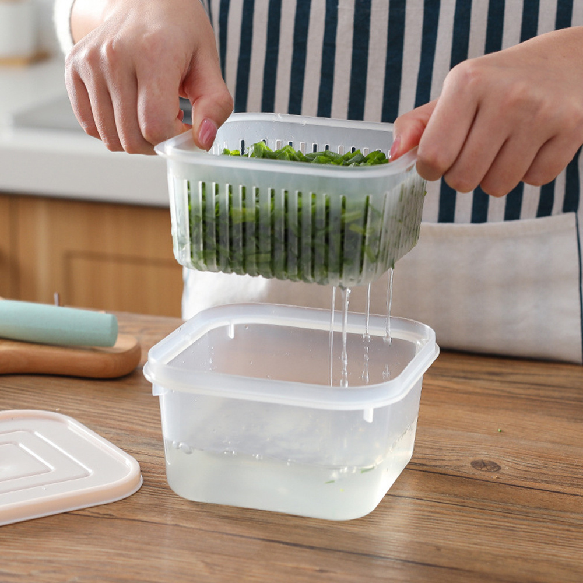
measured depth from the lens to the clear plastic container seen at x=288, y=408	73.5 centimetres
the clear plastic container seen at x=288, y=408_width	15.2 centimetres
